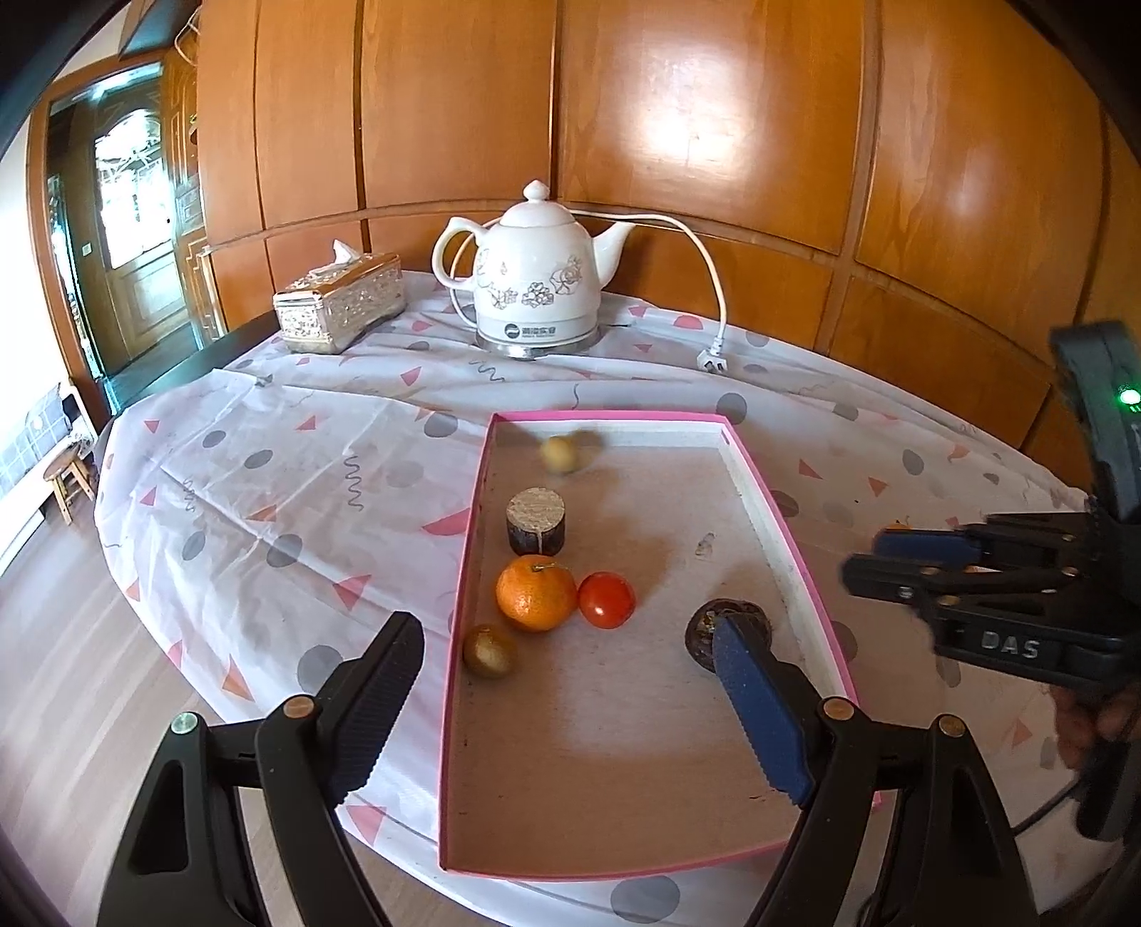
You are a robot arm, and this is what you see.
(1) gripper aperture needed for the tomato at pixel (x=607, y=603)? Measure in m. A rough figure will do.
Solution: 0.03 m.
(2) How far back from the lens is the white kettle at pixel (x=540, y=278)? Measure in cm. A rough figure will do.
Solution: 41 cm.
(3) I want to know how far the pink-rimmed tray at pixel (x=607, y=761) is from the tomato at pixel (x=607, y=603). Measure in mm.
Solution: 78 mm.
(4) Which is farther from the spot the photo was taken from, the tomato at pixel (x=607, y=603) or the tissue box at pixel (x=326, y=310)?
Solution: The tissue box.
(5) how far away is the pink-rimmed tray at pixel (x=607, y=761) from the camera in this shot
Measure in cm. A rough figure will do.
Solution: 17 cm.
